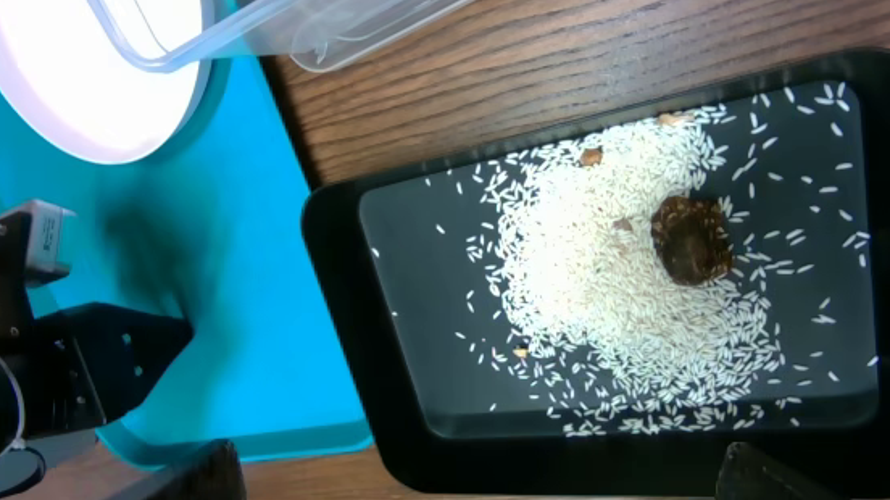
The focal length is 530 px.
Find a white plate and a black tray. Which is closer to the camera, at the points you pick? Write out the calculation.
White plate: at (103, 108), depth ≈ 33.6 cm
Black tray: at (866, 441), depth ≈ 24.6 cm
Comparison: 24.6 < 33.6
Answer: black tray
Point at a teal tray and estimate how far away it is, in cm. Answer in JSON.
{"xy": [189, 213], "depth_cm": 34.9}
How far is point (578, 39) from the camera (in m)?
0.241
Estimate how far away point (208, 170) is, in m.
0.332
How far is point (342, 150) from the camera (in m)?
0.300
